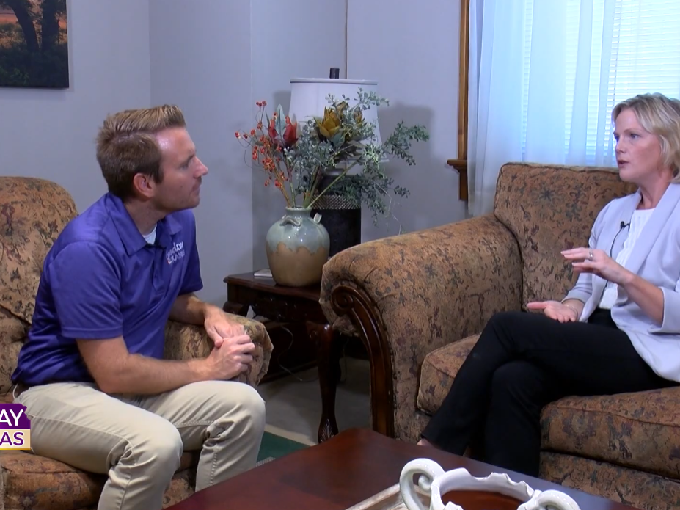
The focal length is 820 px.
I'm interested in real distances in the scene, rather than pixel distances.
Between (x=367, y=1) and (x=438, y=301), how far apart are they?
5.52 feet

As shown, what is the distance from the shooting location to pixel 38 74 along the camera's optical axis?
3.16 metres

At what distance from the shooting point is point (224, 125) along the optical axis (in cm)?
337

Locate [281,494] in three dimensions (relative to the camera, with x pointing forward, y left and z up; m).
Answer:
(1.29, 0.09, -0.38)

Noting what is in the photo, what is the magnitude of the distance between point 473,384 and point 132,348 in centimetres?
80

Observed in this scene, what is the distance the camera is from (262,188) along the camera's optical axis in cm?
335

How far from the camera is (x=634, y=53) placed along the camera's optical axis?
8.82 ft

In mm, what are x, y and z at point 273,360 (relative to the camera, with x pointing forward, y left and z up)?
(3415, 278, -440)

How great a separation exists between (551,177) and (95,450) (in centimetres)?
164

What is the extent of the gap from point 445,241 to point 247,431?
3.05ft

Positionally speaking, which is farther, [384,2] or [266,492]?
[384,2]

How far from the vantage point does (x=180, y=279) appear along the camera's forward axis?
1.97 m

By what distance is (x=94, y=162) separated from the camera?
3.45 meters

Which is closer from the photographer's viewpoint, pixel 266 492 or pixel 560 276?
pixel 266 492

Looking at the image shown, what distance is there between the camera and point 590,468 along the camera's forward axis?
1.88m

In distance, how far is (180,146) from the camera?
6.01ft

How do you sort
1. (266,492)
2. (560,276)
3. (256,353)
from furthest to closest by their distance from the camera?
(560,276) → (256,353) → (266,492)

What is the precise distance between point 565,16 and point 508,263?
0.90 m

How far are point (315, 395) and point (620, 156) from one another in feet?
5.11

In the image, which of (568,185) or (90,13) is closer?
(568,185)

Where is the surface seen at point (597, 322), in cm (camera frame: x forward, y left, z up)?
(214, -67, -18)

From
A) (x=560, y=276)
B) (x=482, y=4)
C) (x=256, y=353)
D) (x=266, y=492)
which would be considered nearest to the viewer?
(x=266, y=492)

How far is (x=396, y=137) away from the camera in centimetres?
287
